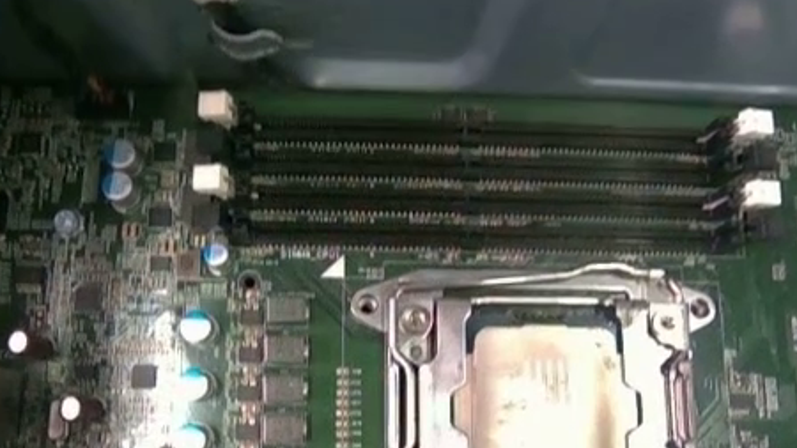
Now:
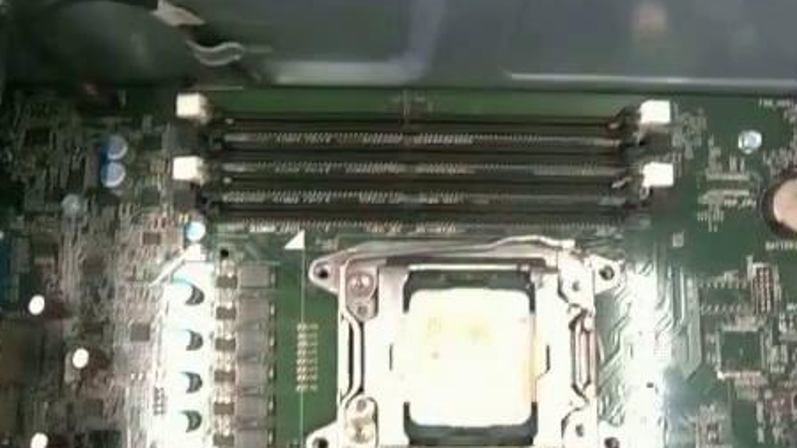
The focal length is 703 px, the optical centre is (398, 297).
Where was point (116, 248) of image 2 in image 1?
[117, 275]
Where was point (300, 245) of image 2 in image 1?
[340, 273]
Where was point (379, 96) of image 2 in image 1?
[432, 103]
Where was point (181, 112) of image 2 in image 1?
[203, 112]
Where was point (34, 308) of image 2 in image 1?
[14, 347]
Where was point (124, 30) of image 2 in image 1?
[139, 11]
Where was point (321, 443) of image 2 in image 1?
out of view
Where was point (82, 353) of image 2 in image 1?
[72, 402]
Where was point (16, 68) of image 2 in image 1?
[6, 58]
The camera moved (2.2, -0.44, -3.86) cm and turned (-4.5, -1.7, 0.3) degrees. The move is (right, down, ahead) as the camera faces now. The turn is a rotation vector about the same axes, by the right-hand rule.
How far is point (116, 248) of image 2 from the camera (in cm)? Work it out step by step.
Match in image 1: (117, 275)
Lens distortion: small
Without the rotation = (117, 275) rotated by (4.5, 1.7, -0.3) degrees = (139, 221)
Shift in y = 221 - 248 = -27 px
Pixels from centre = 221 - 297 = -76 px
Depth = (focal length · move down - pixels from centre · move ahead) / shift = (703 · (-0.44) - (-76) · (-3.86)) / (-27) = (-309.32 - 293.36) / (-27) = -602.68 / (-27) = 22.3 cm
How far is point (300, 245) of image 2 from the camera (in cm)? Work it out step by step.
Match in image 1: (340, 273)
Lens distortion: small
Without the rotation = (340, 273) rotated by (4.5, 1.7, -0.3) degrees = (360, 218)
Shift in x = 360 - 300 = 60 px
Pixels from centre = 360 - 398 = -38 px
Depth = (focal length · move right - pixels from centre · move ahead) / shift = (703 · 2.2 - (-38) · (-3.86)) / 60 = (1546.6 - 146.68) / 60 = 1399.92 / 60 = 23.3 cm
